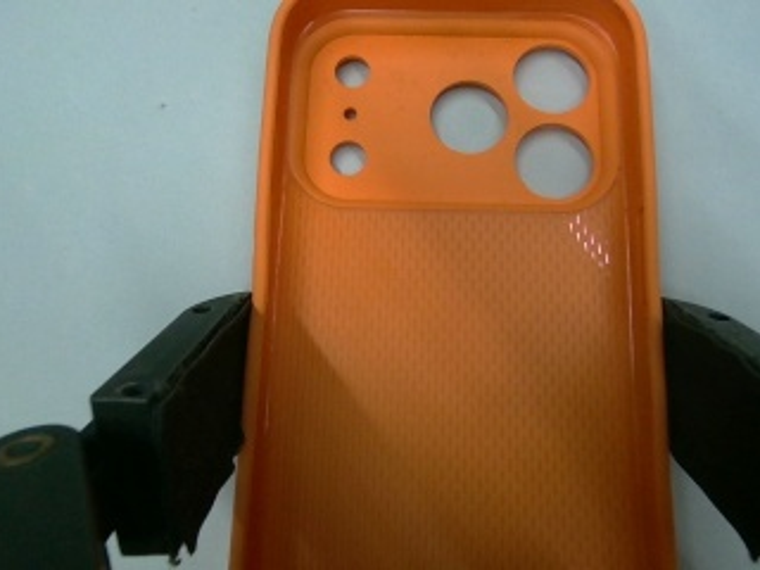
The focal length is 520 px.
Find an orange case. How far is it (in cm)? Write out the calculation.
Location: (457, 447)
Edge pixels: (255, 285), (656, 285)
Size in pixels = 656 − 255 = 401 px
Actual size ≈ 6.6 cm
Depth = focal length × actual size / size in pixels = 520 × 6.6 / 401 = 8.6 cm
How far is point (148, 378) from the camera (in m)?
0.06
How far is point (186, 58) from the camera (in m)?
0.12
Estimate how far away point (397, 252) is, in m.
0.09
